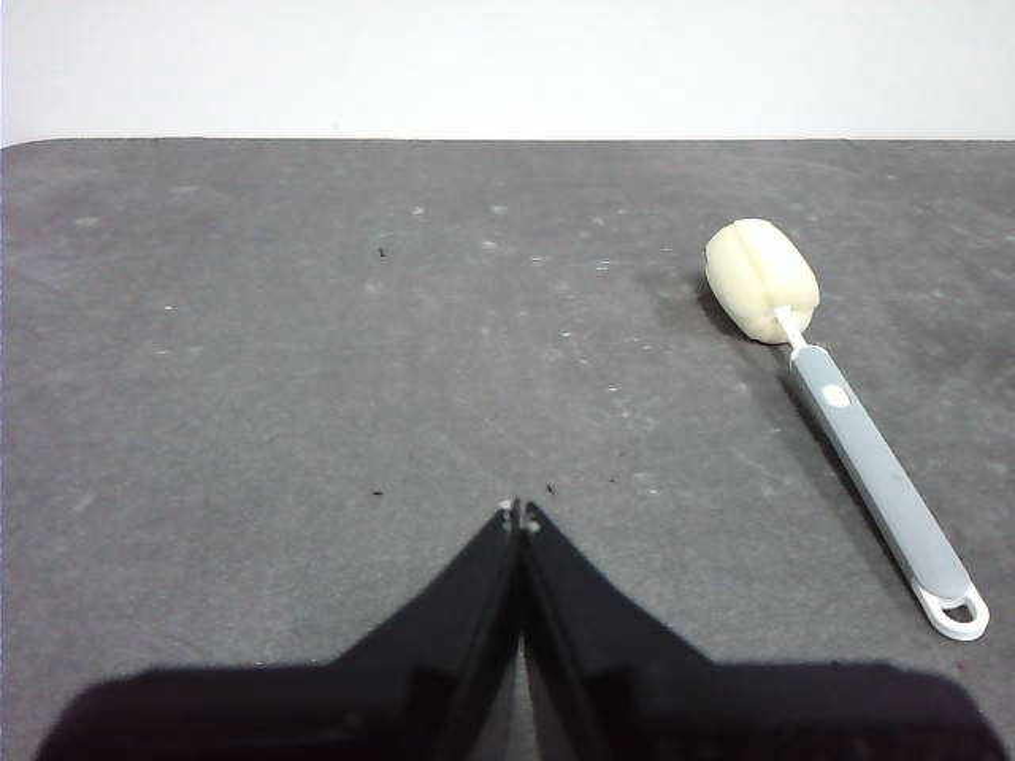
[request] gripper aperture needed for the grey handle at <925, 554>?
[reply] 2.0 centimetres
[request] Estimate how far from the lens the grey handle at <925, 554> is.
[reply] 27.0 centimetres
